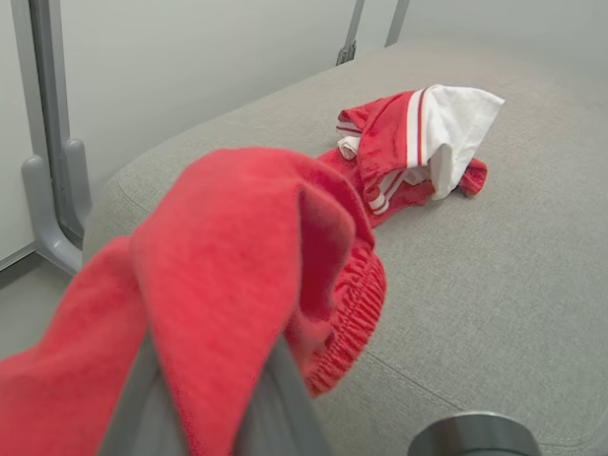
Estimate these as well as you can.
Roughly how far is the spot at (392, 181) from the spot at (149, 25) in the actual scene, in inches? Just the number.
21.1
What's the 3D distance the spot at (97, 32) to the spot at (52, 149), in inches? Just the number.
7.7
Please give distance of the spot at (399, 228) from the spot at (504, 113). Use inches. Just the number.
14.9
How far off is the spot at (52, 149) from whoever took this picture, in inches? Just the number.
28.4
how far away is the spot at (399, 228) from the camera in this shot
Use inches. Just the number.
19.3
